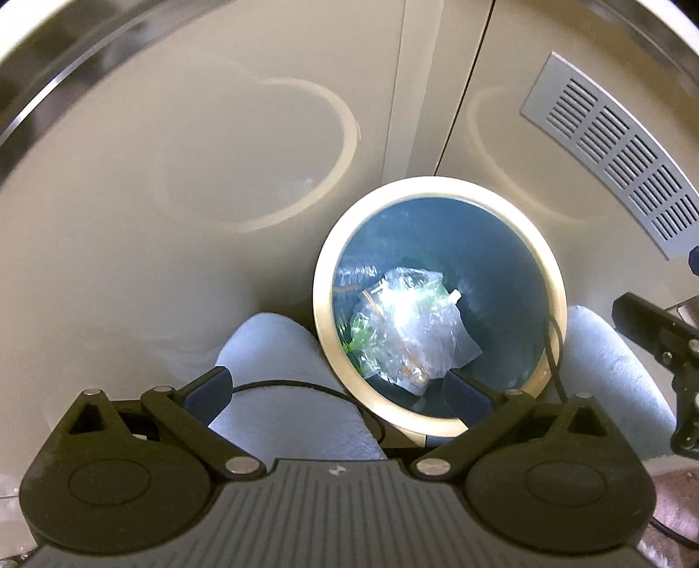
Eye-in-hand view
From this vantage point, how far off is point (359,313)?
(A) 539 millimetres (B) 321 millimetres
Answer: A
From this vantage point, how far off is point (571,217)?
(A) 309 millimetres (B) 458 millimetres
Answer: A
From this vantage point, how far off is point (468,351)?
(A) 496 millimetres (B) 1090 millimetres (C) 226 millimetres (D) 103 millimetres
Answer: A
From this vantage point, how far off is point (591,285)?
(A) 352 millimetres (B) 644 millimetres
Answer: A
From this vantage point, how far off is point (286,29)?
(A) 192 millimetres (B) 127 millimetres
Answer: B
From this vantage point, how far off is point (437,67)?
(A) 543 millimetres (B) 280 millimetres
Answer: B
